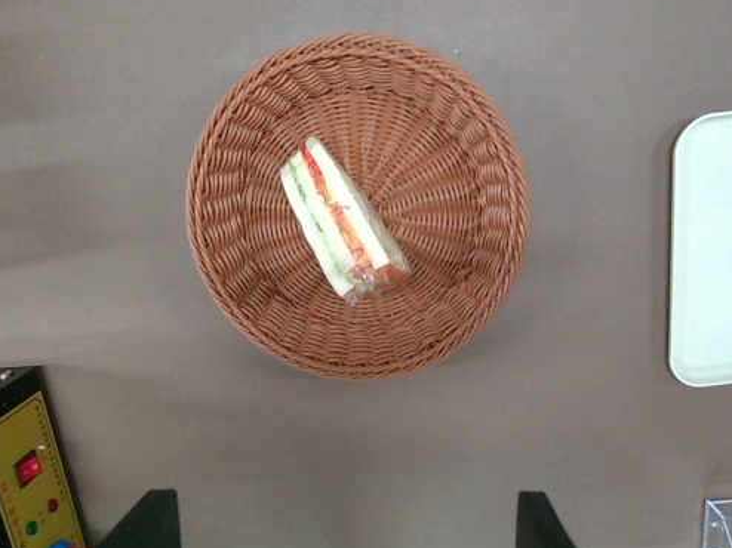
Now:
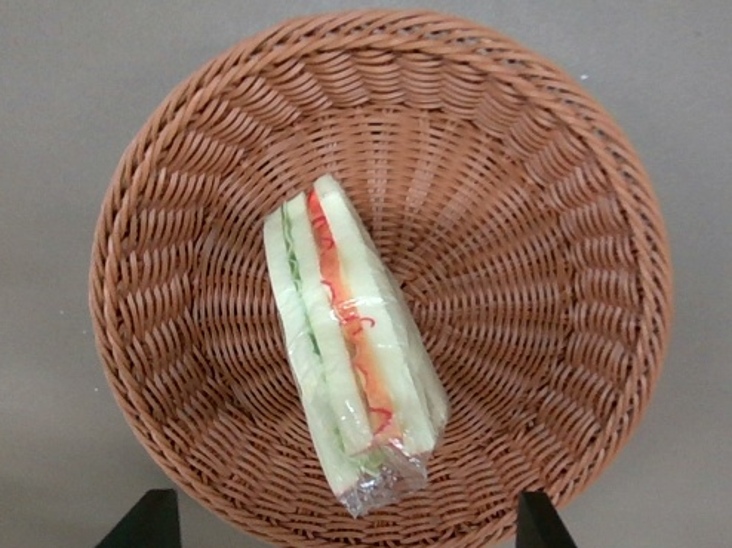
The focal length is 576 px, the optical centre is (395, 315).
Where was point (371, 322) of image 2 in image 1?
[347, 207]
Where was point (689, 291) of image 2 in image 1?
[554, 172]
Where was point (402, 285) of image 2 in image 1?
[369, 196]
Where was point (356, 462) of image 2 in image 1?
[349, 277]
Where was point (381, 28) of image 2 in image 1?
[325, 47]
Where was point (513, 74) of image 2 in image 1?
[403, 58]
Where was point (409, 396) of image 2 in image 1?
[373, 240]
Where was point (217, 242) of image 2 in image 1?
[254, 192]
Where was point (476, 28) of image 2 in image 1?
[377, 37]
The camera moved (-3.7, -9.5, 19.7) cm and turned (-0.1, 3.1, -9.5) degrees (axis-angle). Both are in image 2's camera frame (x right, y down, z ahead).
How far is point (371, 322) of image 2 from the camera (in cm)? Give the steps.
Match in image 1: (347, 207)
Lens distortion: small
Without the rotation = (347, 207) rotated by (0.1, -3.1, 9.5) degrees = (334, 196)
Parallax in y = 196 - 322 = -126 px
Pixels from centre = 196 - 315 = -119 px
Depth = (focal length * move down - pixels from centre * move ahead) / parallax = (576 * (-9.5) - (-119) * 19.7) / (-126) = (-5472 - (-2344.3)) / (-126) = -3127.7 / (-126) = 24.8 cm
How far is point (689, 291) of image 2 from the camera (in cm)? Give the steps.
Match in image 1: (554, 172)
Lens distortion: small
Without the rotation = (554, 172) rotated by (0.1, -3.1, 9.5) degrees = (542, 198)
Parallax in x = 542 - 689 = -147 px
Pixels from centre = 542 - 395 = 147 px
Depth = (focal length * move right - pixels from centre * move ahead) / parallax = (576 * (-3.7) - 147 * 19.7) / (-147) = (-2131.2 - 2895.9) / (-147) = -5027.1 / (-147) = 34.2 cm
